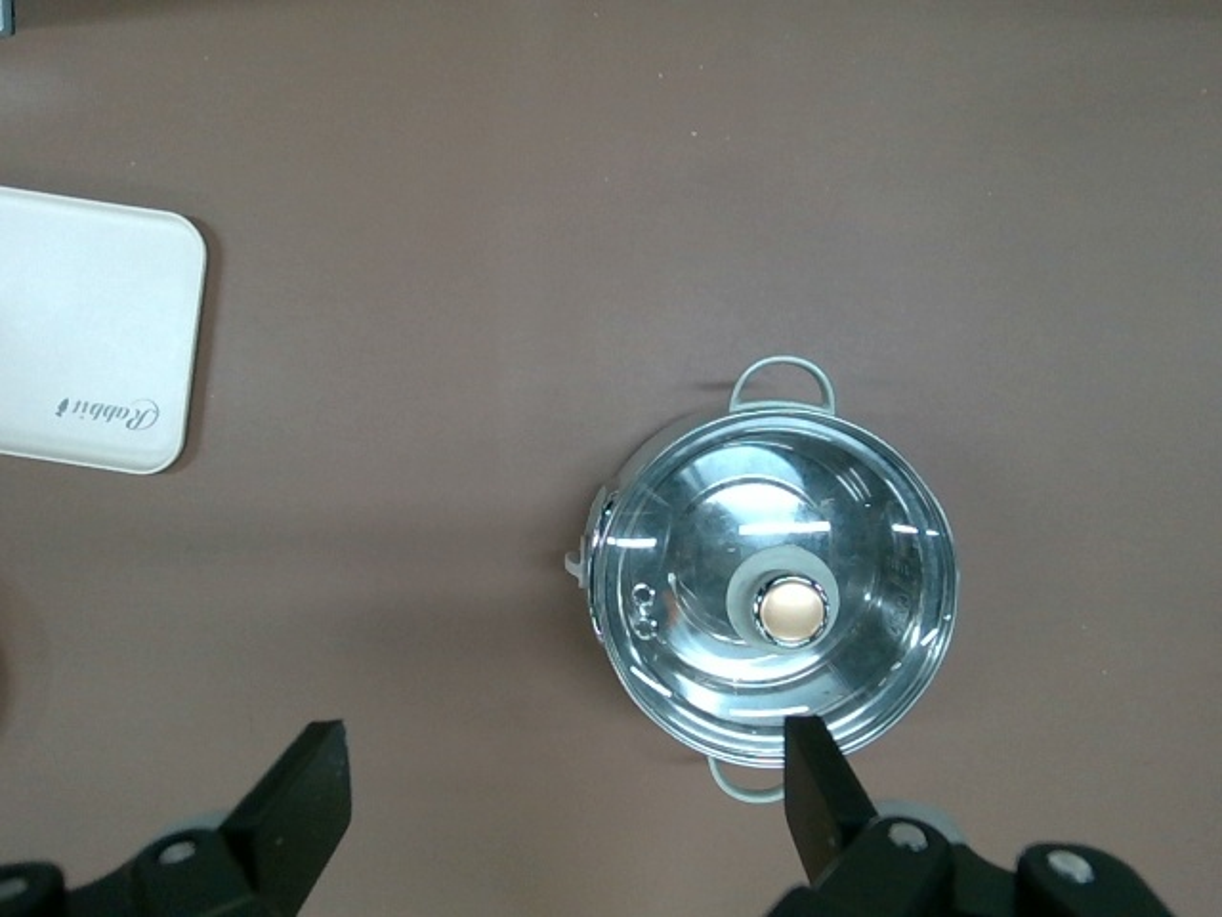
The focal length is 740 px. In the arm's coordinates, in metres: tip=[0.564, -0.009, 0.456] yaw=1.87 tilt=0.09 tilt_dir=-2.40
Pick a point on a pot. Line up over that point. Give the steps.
Pot: pixel (766, 572)
Going straight down, the gripper lands at: (616, 531)
Gap right in the image ≈ 0.093 m
Gap up in the image ≈ -0.019 m
Image right, in the arm's axes = (cos(yaw), sin(yaw)) = (cos(1.87), sin(1.87)) = (-0.295, 0.956)
Image up, in the arm's axes = (-sin(yaw), cos(yaw)) = (-0.956, -0.295)
Move = gap right * image right + gap up * image up = 0.093 * (-0.295, 0.956) + (-0.019) * (-0.956, -0.295) = (-0.009, 0.095) m
New position = tip + move = (0.564, -0.009) + (-0.009, 0.095) = (0.555, 0.086) m
Distance to move = sqrt((-0.009)^2 + 0.095^2) = 0.095 m
Lined up already (within 0.02 m)? 0.095 >= 0.02, so no
